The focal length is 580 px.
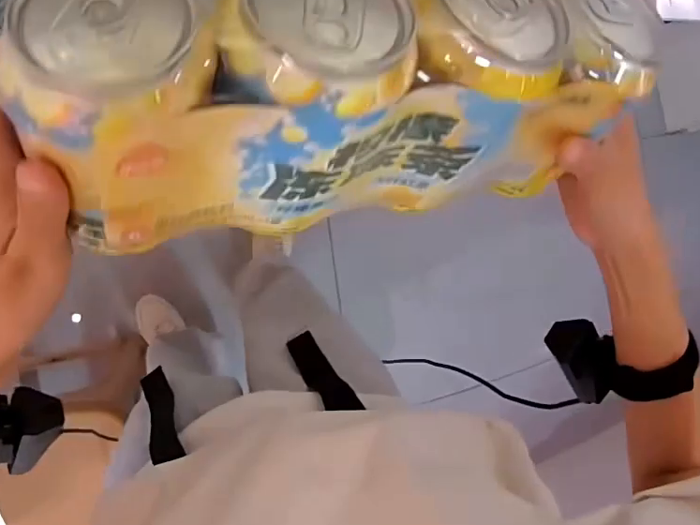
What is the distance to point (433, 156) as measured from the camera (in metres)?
0.21

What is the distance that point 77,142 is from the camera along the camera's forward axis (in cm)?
13.3

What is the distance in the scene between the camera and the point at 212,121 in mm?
151

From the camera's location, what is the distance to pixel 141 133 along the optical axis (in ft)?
0.46

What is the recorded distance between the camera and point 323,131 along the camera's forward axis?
0.16 meters

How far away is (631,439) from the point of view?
14.74 inches

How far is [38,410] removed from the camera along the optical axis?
0.29 m

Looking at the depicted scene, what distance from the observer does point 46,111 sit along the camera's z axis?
0.13 meters

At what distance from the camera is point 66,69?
124 mm
